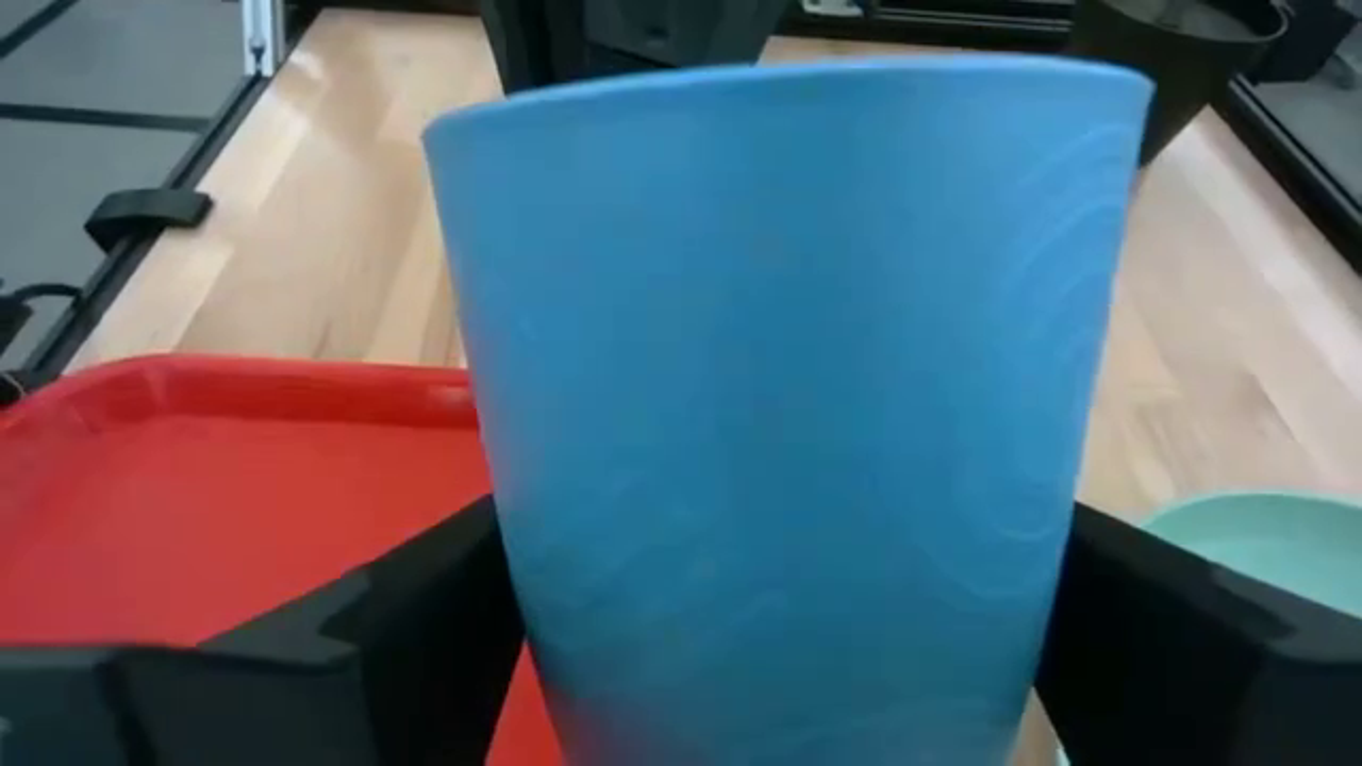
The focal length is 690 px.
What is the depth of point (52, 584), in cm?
26.0
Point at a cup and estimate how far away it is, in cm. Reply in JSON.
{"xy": [782, 254], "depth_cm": 5.2}
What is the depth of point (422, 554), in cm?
7.8
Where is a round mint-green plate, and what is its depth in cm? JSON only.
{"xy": [1284, 535], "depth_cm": 27.4}
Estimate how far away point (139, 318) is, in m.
0.34
